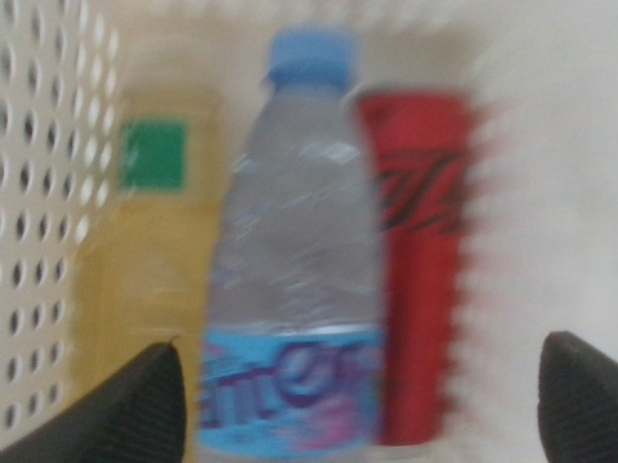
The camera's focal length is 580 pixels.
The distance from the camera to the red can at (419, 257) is 238 millimetres.
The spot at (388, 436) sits 247 millimetres from the camera.
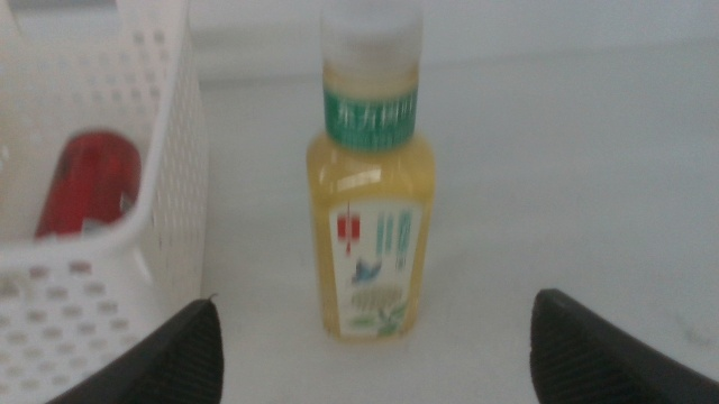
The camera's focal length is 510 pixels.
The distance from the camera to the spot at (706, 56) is 588 millimetres.
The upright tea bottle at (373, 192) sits 226 millimetres from the camera.
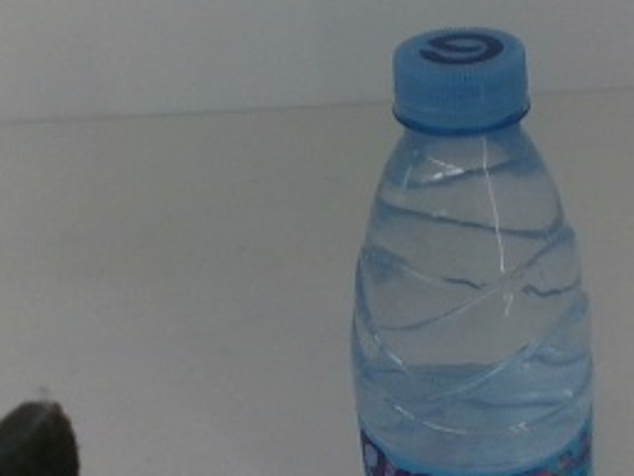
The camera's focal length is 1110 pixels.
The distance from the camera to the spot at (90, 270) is 506 millimetres.
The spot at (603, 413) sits 398 millimetres from the camera.
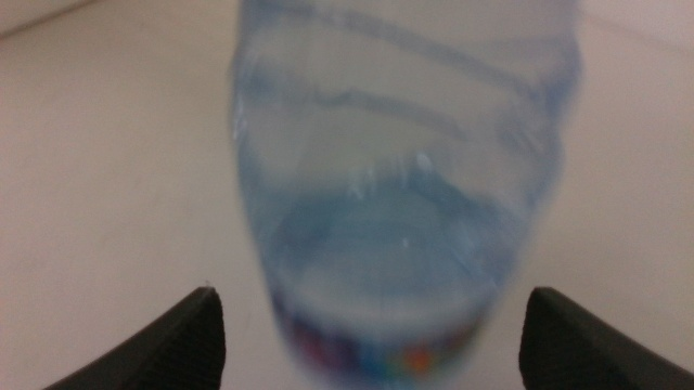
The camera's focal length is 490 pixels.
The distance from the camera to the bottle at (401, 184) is 233 millimetres.
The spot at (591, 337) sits 90 millimetres from the camera.
